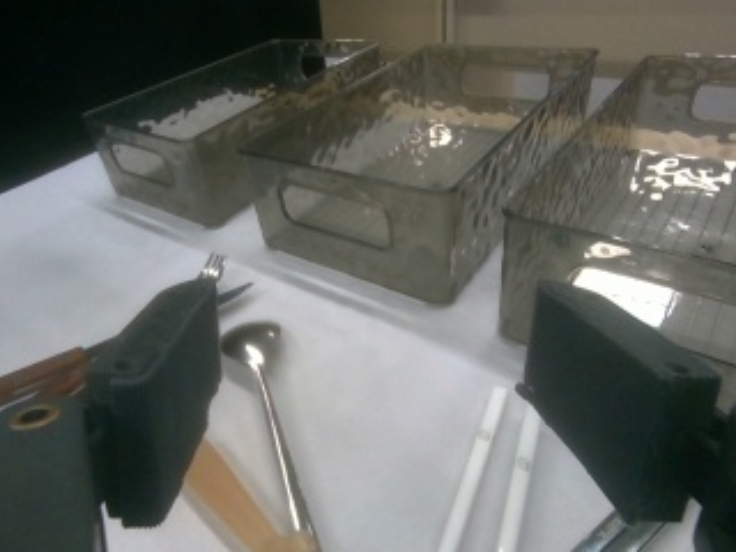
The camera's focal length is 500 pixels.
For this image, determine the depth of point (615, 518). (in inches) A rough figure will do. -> Roughly 8 inches
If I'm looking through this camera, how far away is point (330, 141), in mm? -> Roughly 397 millimetres
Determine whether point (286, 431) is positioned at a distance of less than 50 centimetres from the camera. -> Yes
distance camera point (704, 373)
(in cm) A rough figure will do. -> Roughly 7 centimetres
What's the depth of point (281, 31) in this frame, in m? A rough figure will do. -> Roughly 0.77 metres
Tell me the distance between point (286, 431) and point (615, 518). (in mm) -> Roughly 139 millimetres
